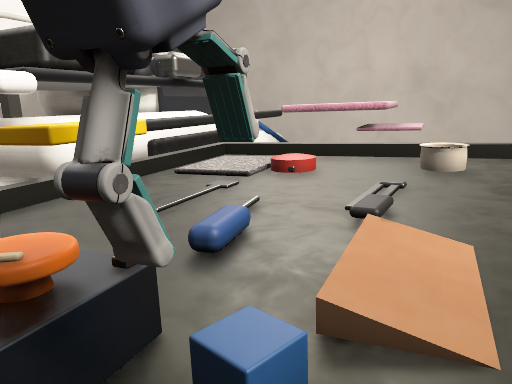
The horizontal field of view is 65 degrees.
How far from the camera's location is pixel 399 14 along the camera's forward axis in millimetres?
5247

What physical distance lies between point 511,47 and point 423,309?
569.3 cm

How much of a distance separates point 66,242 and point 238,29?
6436 millimetres

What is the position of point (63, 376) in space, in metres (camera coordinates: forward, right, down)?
(0.228, -0.109, 0.104)

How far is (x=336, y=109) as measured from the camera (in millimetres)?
3120

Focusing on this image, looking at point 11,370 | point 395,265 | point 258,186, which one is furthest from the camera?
point 258,186

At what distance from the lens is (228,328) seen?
24.0 cm

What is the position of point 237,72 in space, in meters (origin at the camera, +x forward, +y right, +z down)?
(0.235, -0.011, -0.070)

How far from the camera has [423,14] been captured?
16.854 ft

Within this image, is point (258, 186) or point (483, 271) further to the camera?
point (258, 186)

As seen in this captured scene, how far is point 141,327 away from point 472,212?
1.702 ft

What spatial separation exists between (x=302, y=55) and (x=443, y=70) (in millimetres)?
1909

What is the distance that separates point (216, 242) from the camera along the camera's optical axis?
0.464 meters

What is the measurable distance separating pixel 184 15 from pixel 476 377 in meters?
0.262

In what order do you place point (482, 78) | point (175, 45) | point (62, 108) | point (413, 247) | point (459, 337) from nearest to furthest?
point (175, 45), point (459, 337), point (413, 247), point (62, 108), point (482, 78)

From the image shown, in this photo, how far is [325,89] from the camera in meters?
5.833

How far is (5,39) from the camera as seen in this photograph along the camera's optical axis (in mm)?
1977

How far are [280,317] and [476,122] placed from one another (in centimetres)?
565.6

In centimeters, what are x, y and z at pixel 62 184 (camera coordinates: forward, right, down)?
(14.9, -7.1, -0.3)

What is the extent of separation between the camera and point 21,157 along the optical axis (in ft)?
5.542

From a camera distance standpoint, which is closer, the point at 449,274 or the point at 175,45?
the point at 175,45

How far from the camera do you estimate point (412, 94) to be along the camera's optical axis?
5381mm

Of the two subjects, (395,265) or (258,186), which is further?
(258,186)
